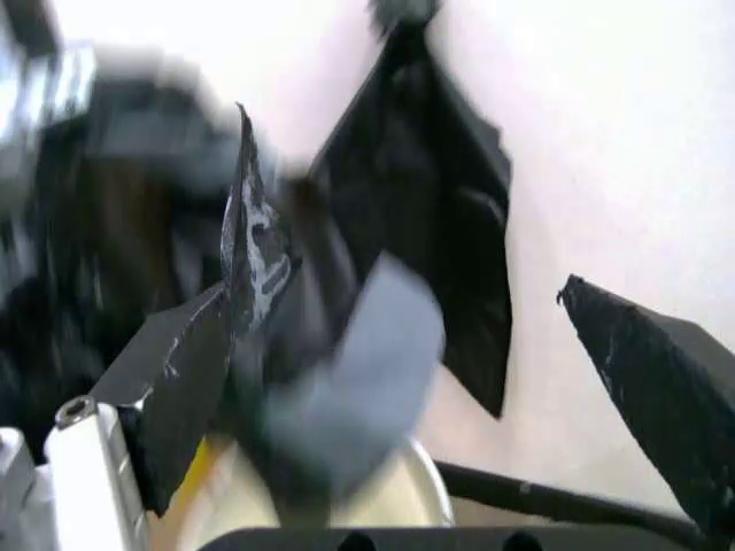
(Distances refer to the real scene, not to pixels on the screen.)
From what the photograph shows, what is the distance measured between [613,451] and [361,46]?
551 millimetres

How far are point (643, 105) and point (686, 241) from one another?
0.426 feet

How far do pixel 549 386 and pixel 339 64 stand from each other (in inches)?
17.59

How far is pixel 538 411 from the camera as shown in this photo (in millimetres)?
555

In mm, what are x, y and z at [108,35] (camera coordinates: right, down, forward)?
(-411, -292, 599)

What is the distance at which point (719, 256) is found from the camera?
414mm

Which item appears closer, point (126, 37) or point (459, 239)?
point (459, 239)

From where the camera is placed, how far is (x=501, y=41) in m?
0.424

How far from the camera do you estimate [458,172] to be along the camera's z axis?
1.434 ft

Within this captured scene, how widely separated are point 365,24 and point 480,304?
299 millimetres

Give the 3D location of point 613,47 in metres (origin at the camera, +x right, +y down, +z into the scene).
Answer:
(0.264, -0.181, 0.390)

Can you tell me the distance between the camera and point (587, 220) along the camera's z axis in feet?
1.478

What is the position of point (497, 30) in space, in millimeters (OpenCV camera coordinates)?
(153, -209, 421)

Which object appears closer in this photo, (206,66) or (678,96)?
(678,96)

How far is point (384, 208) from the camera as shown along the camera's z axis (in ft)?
1.607

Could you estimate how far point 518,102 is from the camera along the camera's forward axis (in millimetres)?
437

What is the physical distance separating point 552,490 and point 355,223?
451mm

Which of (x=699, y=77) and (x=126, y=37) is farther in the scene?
(x=126, y=37)

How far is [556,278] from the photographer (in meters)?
0.486

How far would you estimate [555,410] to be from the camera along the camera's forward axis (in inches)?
21.42

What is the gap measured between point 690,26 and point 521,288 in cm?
26.5
